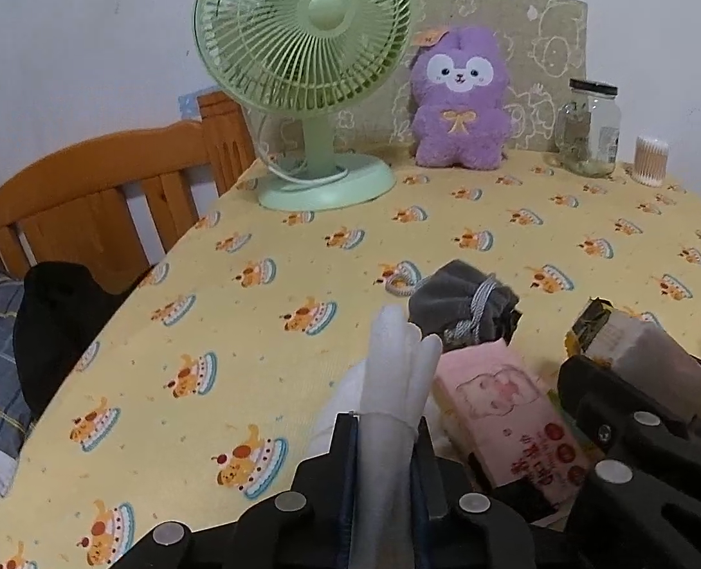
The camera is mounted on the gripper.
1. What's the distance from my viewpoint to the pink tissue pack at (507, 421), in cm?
14.1 centimeters
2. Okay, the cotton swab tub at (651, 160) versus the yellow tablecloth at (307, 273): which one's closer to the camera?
The yellow tablecloth
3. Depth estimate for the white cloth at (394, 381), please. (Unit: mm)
105 millimeters
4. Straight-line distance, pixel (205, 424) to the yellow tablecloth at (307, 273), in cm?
15.3 centimeters
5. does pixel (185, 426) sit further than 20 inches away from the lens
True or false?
False
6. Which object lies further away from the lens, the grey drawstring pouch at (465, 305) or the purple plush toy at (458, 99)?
The purple plush toy
